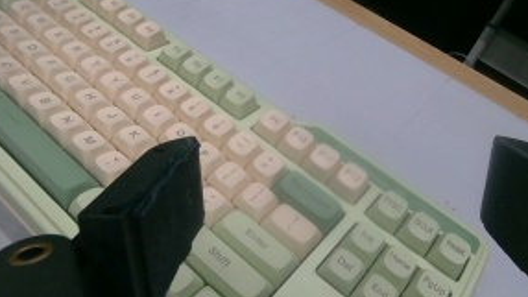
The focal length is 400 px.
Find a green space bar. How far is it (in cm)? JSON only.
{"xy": [43, 159], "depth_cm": 18.8}
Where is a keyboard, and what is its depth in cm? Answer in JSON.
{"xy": [329, 273], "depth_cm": 18.6}
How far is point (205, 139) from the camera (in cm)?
22.5
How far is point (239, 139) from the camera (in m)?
0.22
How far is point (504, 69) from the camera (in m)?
1.58
